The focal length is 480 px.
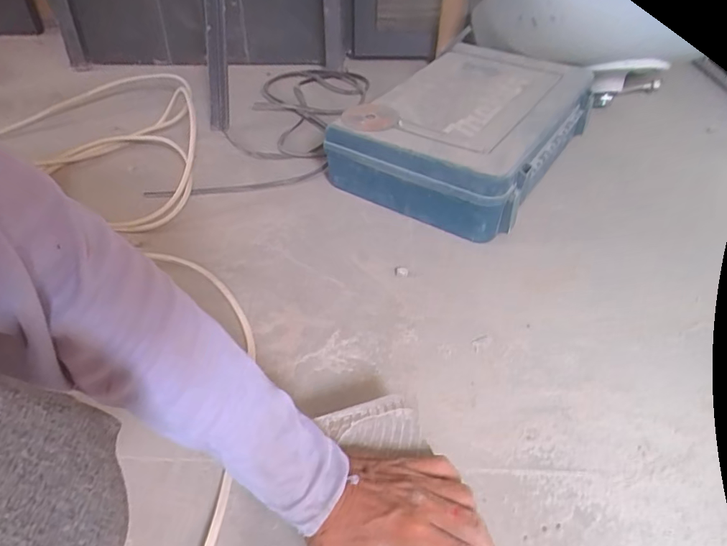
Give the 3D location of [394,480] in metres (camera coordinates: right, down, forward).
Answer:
(0.024, 0.159, 0.365)

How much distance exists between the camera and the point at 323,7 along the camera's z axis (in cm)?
113.0

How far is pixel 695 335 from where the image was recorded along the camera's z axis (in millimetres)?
577

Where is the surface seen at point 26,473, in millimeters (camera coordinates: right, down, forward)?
(-103, 61, 145)

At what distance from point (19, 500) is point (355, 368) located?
0.421m

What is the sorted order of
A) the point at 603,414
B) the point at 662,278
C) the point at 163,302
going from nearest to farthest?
the point at 163,302 → the point at 603,414 → the point at 662,278

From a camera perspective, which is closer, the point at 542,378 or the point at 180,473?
the point at 180,473

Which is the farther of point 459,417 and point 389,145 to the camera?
point 389,145

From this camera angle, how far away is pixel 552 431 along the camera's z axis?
19.22 inches

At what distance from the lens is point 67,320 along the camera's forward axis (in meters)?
0.249

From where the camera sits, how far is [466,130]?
0.734 meters

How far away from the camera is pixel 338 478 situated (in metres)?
0.350

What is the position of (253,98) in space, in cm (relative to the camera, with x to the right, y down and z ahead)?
(-24.1, -38.4, 104.9)

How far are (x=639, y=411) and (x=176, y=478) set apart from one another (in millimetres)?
476

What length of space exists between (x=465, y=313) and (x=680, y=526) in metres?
0.295

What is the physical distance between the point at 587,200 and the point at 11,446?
808 mm

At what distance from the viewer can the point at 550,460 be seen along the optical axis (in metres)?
0.467

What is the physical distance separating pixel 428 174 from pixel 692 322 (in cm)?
38.3

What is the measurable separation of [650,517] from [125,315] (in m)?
0.467

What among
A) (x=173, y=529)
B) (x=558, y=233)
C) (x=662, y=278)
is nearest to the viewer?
(x=173, y=529)

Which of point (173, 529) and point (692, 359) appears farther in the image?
point (692, 359)

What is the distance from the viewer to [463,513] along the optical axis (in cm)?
35.3

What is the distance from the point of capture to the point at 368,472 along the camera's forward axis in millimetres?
369
